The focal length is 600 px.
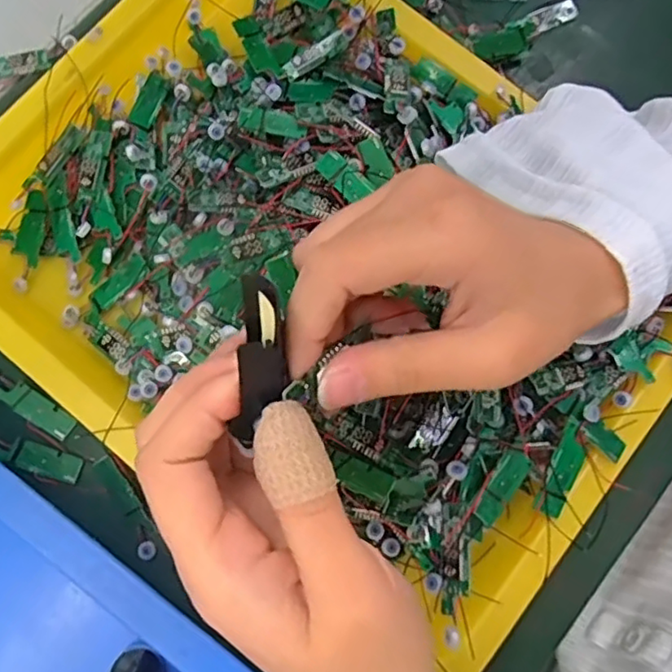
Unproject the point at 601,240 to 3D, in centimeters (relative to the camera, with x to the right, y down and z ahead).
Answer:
(8.9, -3.2, 20.7)

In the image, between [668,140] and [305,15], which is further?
[305,15]

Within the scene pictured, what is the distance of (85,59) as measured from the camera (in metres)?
0.286

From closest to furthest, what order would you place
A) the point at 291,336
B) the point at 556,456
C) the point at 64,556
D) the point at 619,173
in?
1. the point at 291,336
2. the point at 619,173
3. the point at 64,556
4. the point at 556,456

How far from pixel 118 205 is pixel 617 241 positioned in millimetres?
220

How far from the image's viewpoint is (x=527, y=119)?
25.0 cm

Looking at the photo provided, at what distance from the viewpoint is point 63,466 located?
28.7cm

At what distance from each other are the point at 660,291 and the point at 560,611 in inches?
6.78

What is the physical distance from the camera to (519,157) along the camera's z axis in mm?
243

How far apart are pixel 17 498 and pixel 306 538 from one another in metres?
0.155

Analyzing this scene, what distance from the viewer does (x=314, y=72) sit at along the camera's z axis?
0.997 feet

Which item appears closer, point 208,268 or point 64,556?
point 64,556

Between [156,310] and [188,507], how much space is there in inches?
6.18

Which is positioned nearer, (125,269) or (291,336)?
(291,336)

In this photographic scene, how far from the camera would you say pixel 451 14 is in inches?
13.22

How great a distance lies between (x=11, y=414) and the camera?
0.287 metres

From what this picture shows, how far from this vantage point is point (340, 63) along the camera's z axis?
0.963 feet

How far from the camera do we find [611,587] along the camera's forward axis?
31.0 centimetres

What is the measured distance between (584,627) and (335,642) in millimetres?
207

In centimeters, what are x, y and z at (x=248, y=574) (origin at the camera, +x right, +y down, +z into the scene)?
(-2.3, 6.0, 15.4)

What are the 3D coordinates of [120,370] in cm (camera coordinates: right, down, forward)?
(-10.4, 1.6, 28.2)

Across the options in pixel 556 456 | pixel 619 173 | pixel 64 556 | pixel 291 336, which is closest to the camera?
pixel 291 336

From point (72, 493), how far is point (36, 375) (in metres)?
0.063
